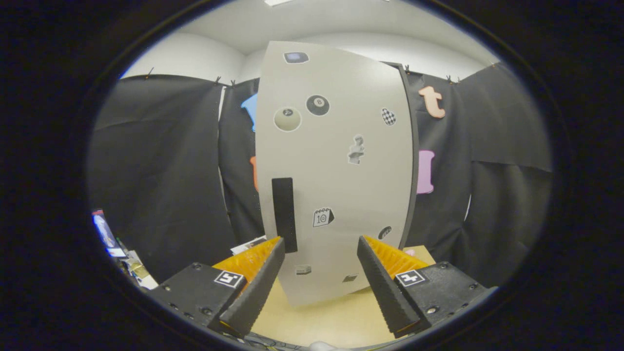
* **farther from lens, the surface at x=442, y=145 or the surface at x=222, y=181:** The surface at x=222, y=181.
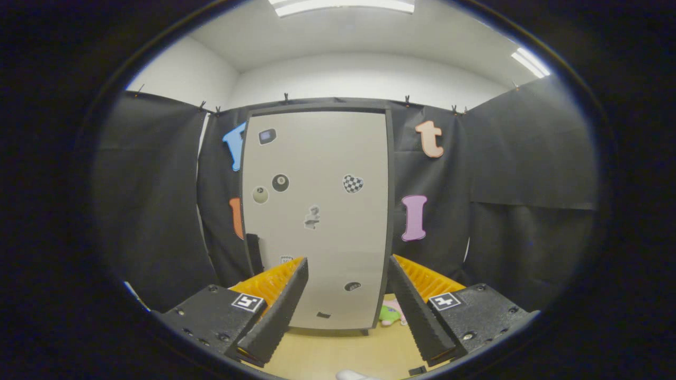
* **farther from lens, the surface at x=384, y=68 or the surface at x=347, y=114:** The surface at x=384, y=68.
